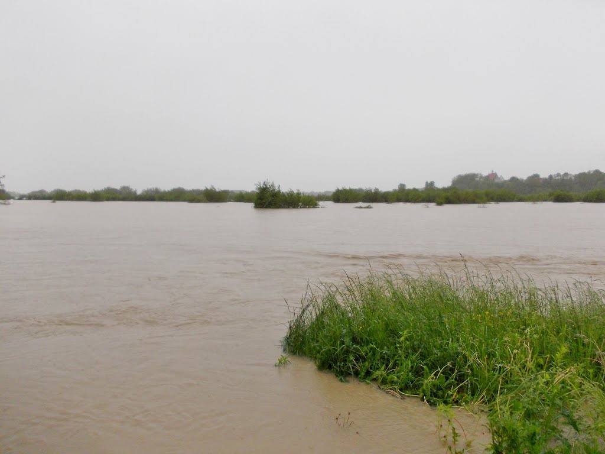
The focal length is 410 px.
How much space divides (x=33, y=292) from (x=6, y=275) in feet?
9.02

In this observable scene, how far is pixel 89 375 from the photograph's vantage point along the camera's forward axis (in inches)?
194

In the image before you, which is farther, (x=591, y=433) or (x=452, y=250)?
(x=452, y=250)

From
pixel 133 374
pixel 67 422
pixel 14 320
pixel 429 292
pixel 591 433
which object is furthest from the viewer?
pixel 14 320

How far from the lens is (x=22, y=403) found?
423cm

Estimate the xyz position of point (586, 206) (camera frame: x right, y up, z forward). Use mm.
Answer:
(36040, 2582, 52562)

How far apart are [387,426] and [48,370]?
13.4 ft

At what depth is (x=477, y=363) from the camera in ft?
13.7

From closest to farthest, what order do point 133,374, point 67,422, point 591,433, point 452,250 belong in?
point 591,433 → point 67,422 → point 133,374 → point 452,250

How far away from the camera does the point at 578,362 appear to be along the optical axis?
4.11 metres

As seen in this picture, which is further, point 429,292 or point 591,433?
point 429,292

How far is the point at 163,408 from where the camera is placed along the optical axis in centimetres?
416

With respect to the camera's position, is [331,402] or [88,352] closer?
[331,402]

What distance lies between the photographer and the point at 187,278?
11.0 meters

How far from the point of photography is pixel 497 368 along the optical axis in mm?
4102

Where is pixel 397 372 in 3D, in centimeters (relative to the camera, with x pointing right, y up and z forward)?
(101, -155, 443)

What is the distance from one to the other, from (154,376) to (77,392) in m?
0.80

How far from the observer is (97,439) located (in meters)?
3.62

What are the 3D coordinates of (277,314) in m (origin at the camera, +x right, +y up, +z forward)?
(-0.46, -1.62, 7.73)

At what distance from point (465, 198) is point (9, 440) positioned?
6556 centimetres

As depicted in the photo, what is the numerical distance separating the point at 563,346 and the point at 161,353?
4829mm

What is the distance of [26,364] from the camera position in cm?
526

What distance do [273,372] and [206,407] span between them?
1.05m
